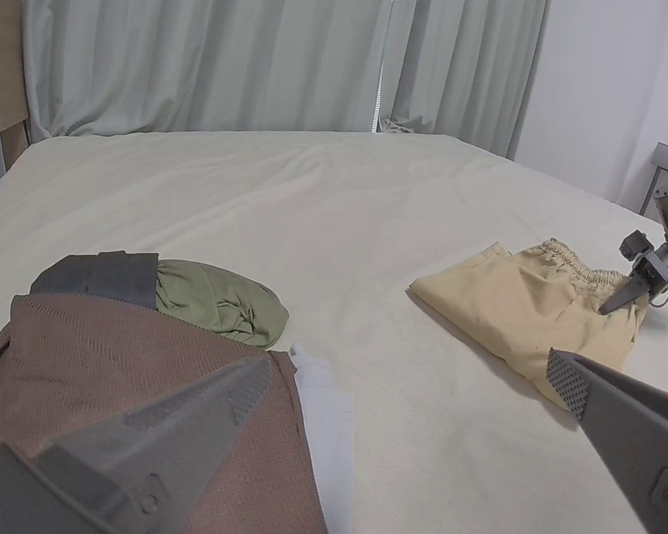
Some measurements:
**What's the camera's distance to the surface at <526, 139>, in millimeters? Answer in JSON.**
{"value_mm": 1776}

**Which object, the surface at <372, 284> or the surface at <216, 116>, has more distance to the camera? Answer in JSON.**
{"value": "surface at <216, 116>"}

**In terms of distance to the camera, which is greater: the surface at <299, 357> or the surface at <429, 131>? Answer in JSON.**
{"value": "surface at <429, 131>"}

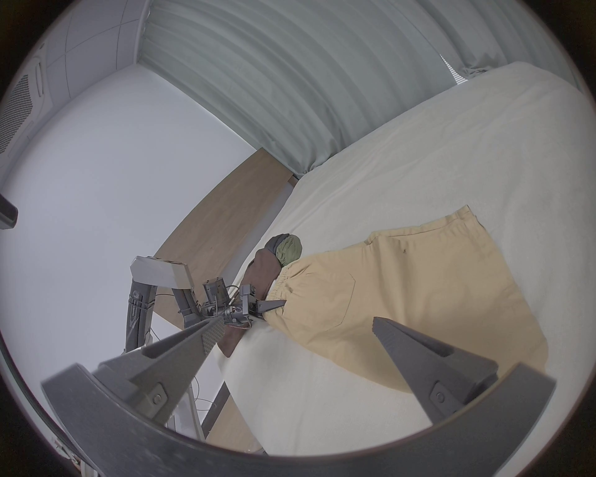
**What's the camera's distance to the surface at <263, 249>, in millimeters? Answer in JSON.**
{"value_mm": 690}

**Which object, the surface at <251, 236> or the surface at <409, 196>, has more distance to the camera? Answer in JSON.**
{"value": "surface at <251, 236>"}

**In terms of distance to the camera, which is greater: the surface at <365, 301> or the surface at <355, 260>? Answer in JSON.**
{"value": "surface at <355, 260>"}

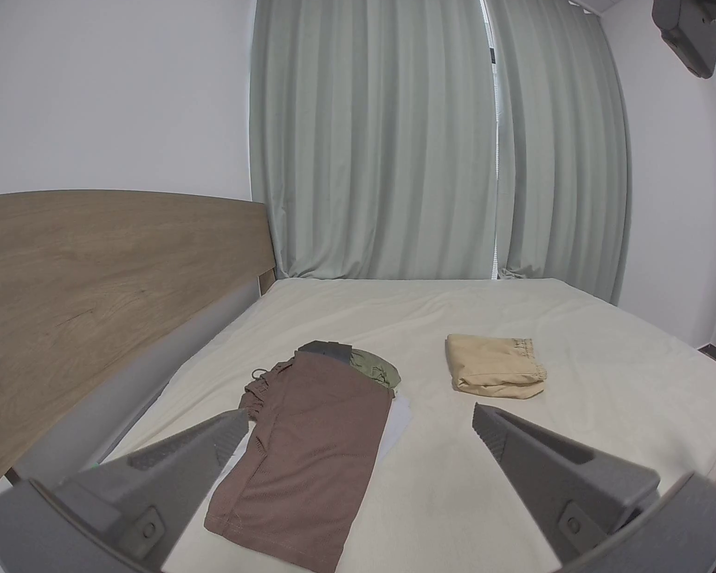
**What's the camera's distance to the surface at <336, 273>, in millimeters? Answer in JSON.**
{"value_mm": 1473}

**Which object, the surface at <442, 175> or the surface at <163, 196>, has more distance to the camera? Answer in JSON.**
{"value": "surface at <442, 175>"}

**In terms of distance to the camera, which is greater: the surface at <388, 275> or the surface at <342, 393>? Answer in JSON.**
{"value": "surface at <388, 275>"}

